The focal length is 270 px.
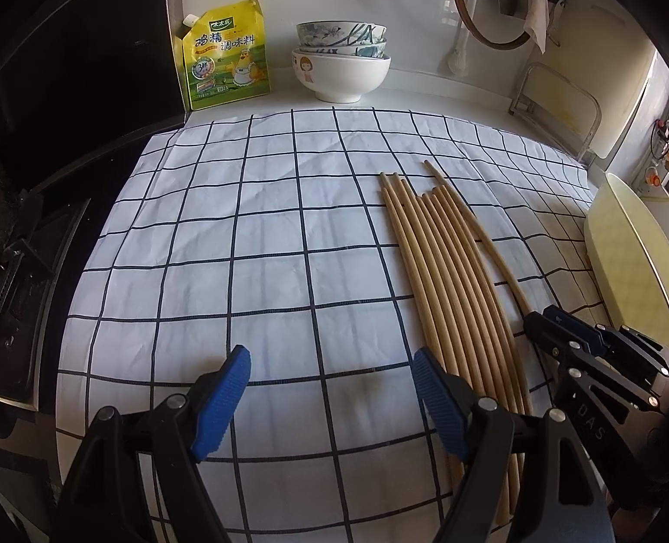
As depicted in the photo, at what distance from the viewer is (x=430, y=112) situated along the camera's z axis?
1.112 feet

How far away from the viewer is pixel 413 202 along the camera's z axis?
0.637ft

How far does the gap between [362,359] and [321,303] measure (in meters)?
0.038

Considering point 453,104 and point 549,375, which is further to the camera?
point 453,104

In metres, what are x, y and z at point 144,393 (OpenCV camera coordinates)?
(-0.101, 0.064, 0.103)

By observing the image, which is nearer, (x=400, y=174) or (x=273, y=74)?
(x=400, y=174)

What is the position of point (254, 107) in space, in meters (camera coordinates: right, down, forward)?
(-0.110, -0.228, 0.303)

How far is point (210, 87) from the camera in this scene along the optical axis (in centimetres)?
28.9

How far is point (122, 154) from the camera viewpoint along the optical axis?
245 millimetres

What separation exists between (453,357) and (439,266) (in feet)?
0.198

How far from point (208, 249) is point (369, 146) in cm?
17.9

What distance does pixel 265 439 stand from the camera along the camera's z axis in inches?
4.01

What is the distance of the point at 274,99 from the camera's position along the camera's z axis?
0.321 m

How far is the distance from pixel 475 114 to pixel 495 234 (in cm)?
34.5

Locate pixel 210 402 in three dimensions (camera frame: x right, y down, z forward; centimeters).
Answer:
(-4.1, 4.3, 7.4)

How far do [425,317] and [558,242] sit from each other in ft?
0.615

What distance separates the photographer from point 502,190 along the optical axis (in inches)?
8.85

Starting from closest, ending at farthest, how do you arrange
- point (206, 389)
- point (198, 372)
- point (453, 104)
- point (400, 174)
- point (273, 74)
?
1. point (206, 389)
2. point (198, 372)
3. point (400, 174)
4. point (273, 74)
5. point (453, 104)

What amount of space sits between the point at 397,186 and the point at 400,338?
0.420 ft

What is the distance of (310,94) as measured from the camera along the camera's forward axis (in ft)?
1.096

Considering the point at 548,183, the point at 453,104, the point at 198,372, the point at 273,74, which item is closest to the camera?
the point at 198,372

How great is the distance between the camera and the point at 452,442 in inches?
2.57

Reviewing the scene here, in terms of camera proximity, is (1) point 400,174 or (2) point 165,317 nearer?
(2) point 165,317
